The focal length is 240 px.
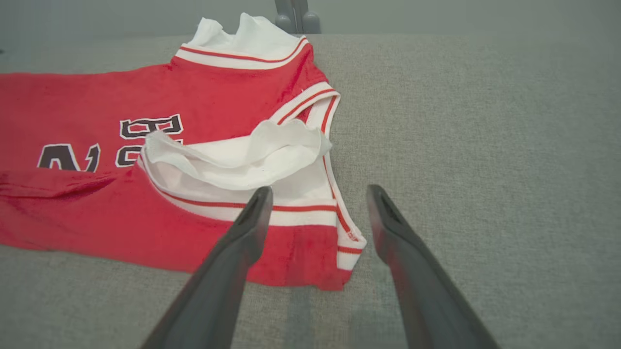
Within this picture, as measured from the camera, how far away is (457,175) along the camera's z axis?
0.595 feet

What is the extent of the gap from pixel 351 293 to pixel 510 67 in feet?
0.91

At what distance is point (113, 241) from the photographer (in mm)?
171

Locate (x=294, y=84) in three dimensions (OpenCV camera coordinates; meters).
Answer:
(-0.015, -0.087, 0.231)

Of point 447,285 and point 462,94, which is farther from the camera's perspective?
point 462,94

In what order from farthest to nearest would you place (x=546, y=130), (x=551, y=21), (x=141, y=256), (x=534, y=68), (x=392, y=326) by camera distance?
1. (x=551, y=21)
2. (x=534, y=68)
3. (x=546, y=130)
4. (x=141, y=256)
5. (x=392, y=326)

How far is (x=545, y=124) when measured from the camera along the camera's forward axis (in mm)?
200

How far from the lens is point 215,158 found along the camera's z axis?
0.17m

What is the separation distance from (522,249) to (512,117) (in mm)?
119

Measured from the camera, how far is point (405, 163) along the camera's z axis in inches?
7.45

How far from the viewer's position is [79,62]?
0.32 m

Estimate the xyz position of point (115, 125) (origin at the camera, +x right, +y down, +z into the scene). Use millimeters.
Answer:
(-195, -49, 235)

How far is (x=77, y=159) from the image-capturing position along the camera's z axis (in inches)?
8.50

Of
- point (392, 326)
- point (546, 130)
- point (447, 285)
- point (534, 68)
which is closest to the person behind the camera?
point (447, 285)

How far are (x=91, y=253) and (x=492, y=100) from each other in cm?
35.8

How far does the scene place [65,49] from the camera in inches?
13.83

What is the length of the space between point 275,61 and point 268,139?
137 mm

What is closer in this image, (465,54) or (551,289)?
(551,289)

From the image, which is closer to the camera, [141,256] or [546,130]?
[141,256]

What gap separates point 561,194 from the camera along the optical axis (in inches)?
6.67

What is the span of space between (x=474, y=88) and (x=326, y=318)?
24.0 cm

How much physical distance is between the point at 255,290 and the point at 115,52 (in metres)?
0.38

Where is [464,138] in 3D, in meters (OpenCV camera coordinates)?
(0.129, -0.030, 0.198)
